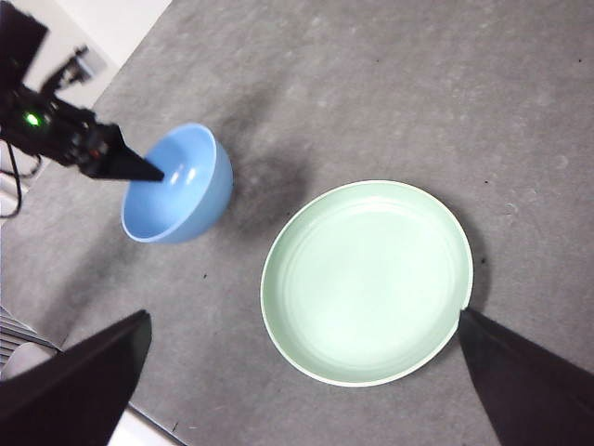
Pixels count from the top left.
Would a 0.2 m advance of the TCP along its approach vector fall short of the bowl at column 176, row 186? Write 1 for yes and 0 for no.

1

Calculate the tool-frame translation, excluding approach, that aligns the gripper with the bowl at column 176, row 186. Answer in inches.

left 6 in, down 3 in

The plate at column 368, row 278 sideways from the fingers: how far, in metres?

right 0.06 m

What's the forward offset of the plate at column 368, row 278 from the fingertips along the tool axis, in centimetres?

approximately 25 cm

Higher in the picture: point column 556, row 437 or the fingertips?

the fingertips

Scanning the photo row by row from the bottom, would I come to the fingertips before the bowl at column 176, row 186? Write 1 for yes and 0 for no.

1

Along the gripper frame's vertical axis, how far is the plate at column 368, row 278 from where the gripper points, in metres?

down 0.12 m

